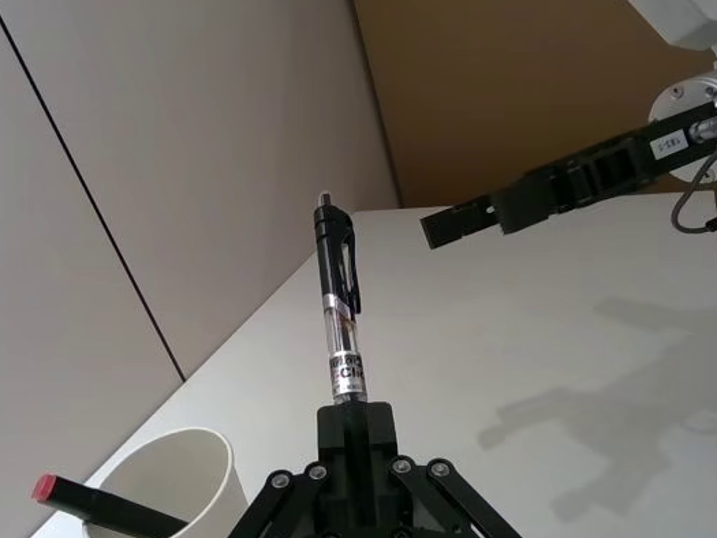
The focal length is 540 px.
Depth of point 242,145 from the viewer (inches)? 26
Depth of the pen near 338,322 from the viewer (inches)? 7
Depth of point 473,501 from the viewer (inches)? 6
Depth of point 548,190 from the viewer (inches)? 9
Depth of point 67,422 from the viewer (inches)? 19
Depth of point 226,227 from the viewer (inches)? 26
